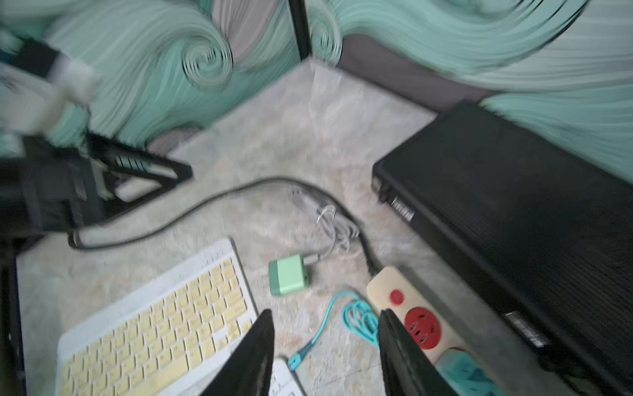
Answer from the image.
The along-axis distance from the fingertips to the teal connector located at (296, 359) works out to 3 inches.
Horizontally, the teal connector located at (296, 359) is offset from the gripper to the left.
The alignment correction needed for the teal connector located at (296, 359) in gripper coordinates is 1 inch to the left and 7 inches down.
